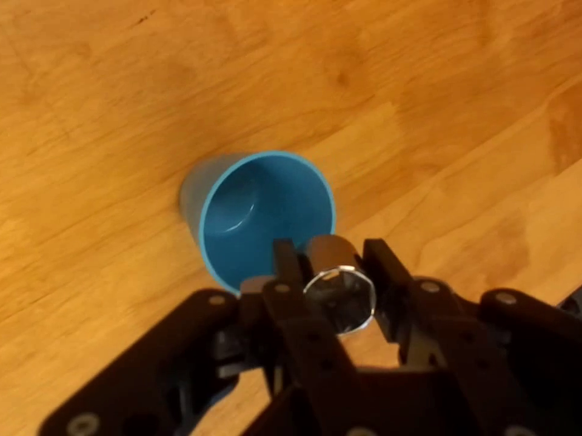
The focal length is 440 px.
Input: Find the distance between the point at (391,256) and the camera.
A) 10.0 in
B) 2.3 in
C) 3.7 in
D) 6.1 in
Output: D
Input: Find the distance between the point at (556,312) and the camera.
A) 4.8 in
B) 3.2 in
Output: A
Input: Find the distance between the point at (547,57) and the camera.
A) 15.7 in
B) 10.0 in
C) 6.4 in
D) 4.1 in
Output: A
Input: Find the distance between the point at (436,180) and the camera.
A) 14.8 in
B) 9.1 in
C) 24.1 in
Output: A
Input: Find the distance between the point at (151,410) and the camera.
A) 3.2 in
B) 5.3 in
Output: A
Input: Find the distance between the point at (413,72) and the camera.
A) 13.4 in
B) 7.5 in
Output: A
